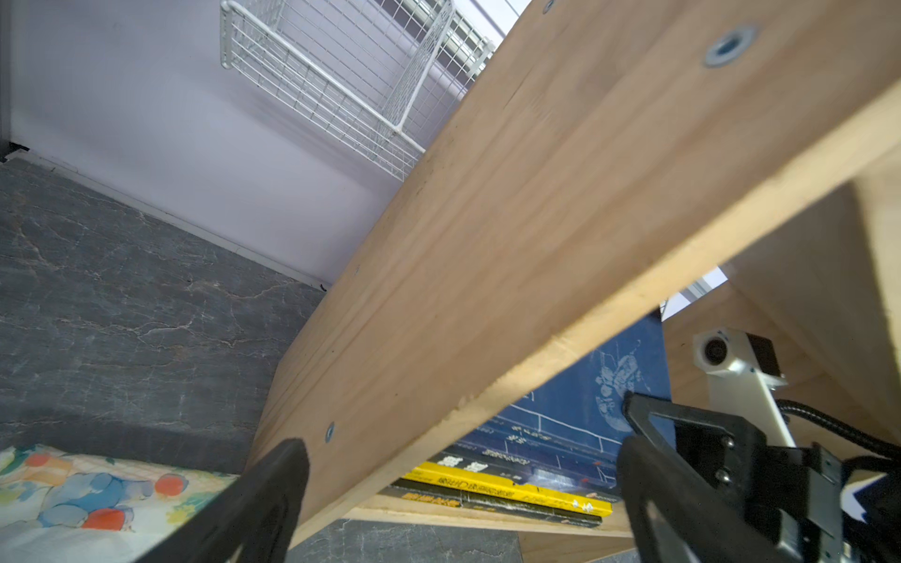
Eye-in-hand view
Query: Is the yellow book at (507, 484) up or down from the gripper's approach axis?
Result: In the gripper frame, the vertical direction toward the yellow book at (507, 484) is down.
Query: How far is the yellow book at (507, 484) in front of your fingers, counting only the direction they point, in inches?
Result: Roughly 2.3in ahead of the tips.
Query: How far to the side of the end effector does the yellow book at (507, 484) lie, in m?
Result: 0.033m right to line up with the yellow book at (507, 484).
